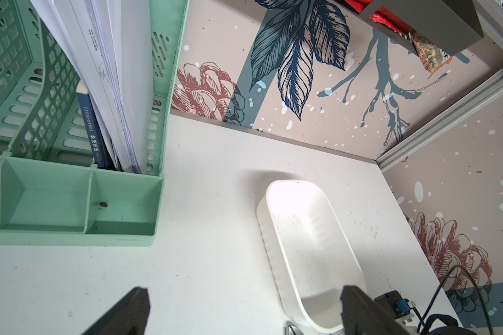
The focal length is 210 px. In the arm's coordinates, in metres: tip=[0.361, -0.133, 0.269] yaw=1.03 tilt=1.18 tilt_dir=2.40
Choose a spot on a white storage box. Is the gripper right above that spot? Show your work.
White storage box: at (311, 256)
Where the gripper would land: (162, 331)
Error right in the picture ~ 0.272 m
Error up in the picture ~ 0.125 m
Picture right, in the arm's axes = (cos(yaw), sin(yaw)) = (cos(1.03), sin(1.03)) = (0.515, 0.857)
Picture up, in the arm's axes = (-sin(yaw), cos(yaw)) = (-0.857, 0.515)
Move = error right * picture right + error up * picture up = 0.272 * (0.515, 0.857) + 0.125 * (-0.857, 0.515) = (0.033, 0.297) m
Target = tip + move = (0.361, -0.133) + (0.033, 0.297) = (0.394, 0.164) m
Distance to move = sqrt(0.033**2 + 0.297**2) = 0.299 m
Lined up (within 0.02 m)? 0.299 >= 0.02, so no
